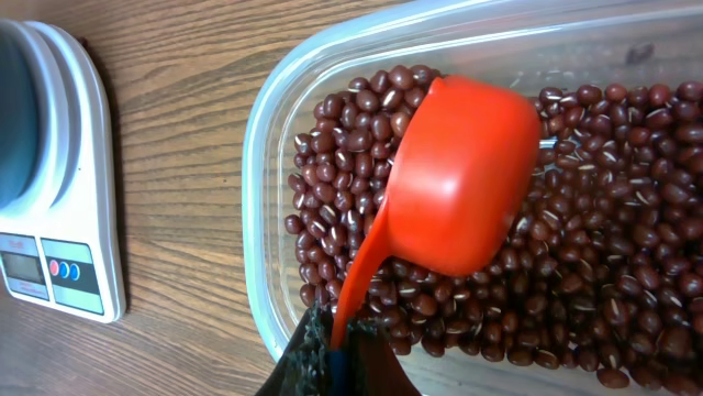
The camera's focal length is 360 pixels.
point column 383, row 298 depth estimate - 121 millimeters
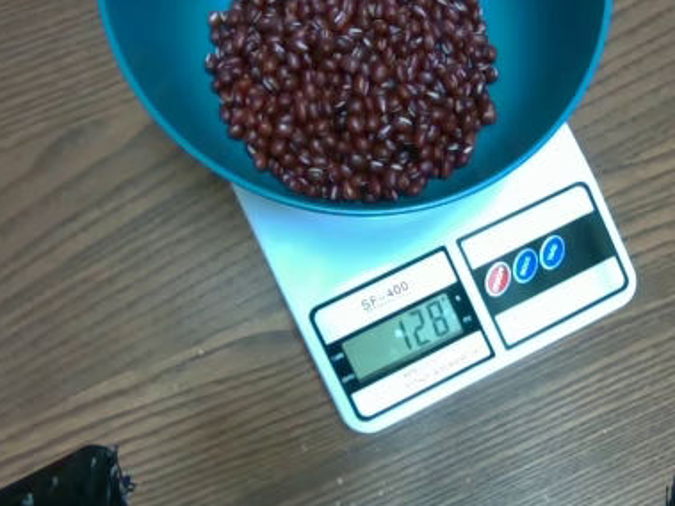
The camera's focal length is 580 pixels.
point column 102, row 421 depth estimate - 273 millimeters
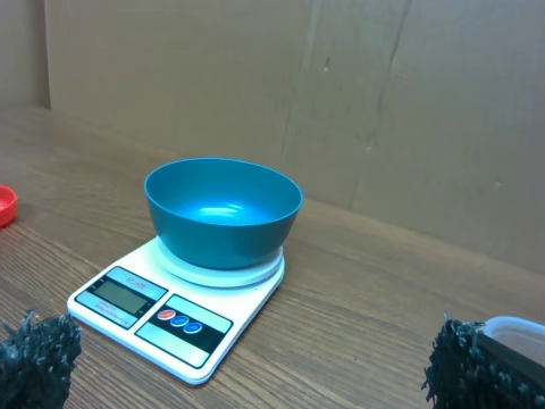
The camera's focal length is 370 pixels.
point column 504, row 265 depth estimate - 554 millimeters
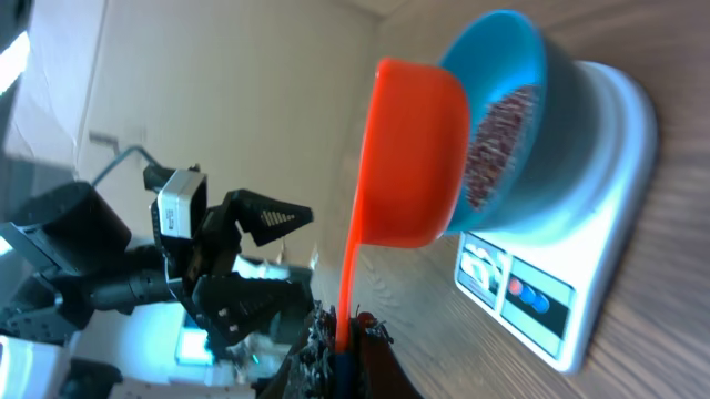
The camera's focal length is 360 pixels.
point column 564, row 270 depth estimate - 253 millimeters
